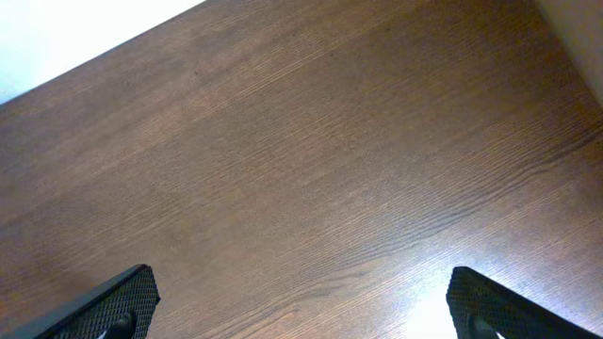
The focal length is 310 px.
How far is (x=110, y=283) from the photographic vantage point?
7.7cm

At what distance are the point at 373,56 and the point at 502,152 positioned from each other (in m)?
0.208

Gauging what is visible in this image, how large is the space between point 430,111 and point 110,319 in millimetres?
405

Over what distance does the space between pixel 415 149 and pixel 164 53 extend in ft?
1.170

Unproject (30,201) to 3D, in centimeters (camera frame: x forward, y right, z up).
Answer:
(39.4, -34.9, -4.4)

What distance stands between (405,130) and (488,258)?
19.0 cm

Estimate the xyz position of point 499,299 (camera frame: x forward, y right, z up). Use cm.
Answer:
(7.1, 4.7, -3.1)

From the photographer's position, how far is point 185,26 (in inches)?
16.29

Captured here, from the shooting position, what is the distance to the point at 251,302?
0.378m

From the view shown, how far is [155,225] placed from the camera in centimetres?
38.9

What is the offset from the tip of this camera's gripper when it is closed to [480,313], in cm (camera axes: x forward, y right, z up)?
(-1.7, 4.7, -0.2)

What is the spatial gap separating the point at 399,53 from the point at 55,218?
0.501 m

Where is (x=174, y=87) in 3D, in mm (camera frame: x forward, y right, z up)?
(406, -165, 108)

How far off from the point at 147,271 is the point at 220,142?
0.318m

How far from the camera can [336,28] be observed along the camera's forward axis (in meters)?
0.411

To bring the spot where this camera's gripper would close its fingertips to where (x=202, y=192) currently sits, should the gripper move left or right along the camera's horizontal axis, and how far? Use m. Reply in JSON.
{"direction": "left", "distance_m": 0.124}

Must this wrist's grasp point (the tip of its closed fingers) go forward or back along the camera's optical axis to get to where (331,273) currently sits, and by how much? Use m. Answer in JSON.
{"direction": "forward", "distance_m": 0.285}

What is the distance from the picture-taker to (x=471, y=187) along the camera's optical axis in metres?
0.387

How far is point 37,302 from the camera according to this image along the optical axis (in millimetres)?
382

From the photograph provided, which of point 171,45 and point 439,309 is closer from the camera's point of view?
point 439,309

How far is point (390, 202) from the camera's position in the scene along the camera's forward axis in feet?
1.270

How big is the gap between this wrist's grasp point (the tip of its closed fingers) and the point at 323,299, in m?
0.311

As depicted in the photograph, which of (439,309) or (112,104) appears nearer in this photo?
(439,309)

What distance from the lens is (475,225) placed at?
38.3 cm

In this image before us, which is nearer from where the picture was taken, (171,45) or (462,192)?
(462,192)
